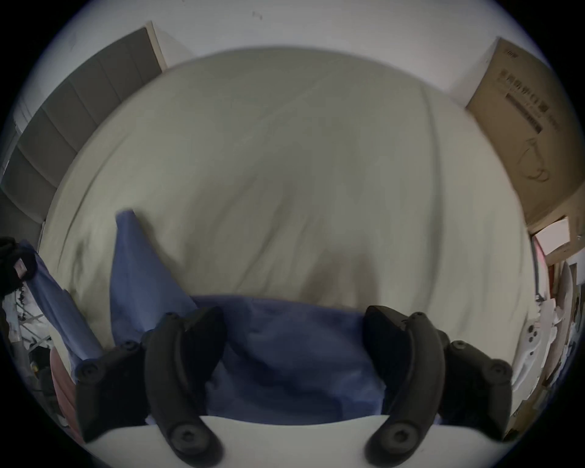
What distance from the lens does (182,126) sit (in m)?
0.165

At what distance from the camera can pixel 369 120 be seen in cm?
16.8

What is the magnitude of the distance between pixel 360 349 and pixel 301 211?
9.3 cm

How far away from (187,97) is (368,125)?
0.294 m

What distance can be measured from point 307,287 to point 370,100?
273mm

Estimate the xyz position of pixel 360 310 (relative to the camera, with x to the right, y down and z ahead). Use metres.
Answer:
(0.043, 0.048, 0.096)

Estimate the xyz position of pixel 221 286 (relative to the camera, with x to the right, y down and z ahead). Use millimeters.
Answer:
(-45, 33, 102)

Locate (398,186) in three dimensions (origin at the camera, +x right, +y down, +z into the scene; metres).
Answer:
(0.094, -0.042, 0.131)

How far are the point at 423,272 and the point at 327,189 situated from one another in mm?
98

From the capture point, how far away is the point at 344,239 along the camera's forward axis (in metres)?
0.113

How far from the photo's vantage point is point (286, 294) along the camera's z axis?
10.1 cm

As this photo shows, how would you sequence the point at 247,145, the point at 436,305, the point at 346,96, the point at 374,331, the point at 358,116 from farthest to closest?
the point at 346,96
the point at 358,116
the point at 247,145
the point at 436,305
the point at 374,331

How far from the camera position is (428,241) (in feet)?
0.371

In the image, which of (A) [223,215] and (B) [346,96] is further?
(B) [346,96]

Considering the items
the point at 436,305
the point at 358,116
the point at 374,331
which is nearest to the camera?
the point at 374,331

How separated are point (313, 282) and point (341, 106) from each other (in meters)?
0.212

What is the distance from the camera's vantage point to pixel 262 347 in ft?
0.219

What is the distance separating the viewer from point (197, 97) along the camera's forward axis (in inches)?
7.69

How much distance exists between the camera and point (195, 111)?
0.583 feet

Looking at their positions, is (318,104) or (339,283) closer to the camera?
(339,283)

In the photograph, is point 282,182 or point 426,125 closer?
point 282,182

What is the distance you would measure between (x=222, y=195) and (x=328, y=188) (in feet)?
0.270

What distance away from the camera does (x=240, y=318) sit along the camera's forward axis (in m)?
0.076
